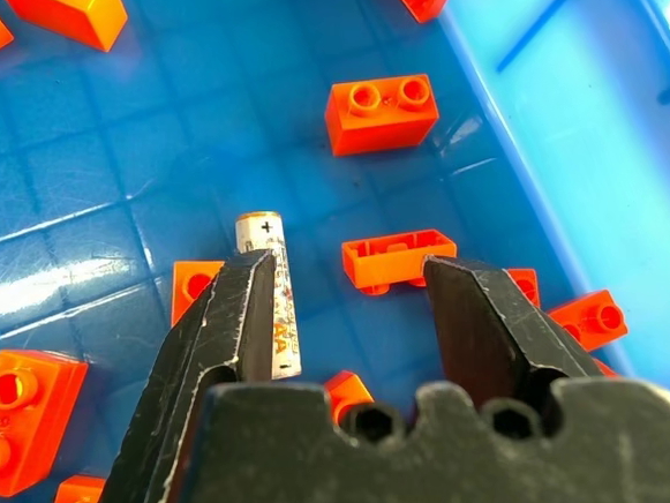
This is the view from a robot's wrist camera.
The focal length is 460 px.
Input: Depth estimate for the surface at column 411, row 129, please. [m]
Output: The surface at column 411, row 129 is at a depth of 0.146 metres.
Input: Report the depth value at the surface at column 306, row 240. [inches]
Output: The surface at column 306, row 240 sits 5.7 inches from the camera.
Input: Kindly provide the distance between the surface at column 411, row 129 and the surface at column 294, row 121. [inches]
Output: The surface at column 411, row 129 and the surface at column 294, row 121 are 1.5 inches apart.
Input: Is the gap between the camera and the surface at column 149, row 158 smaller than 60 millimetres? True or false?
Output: false
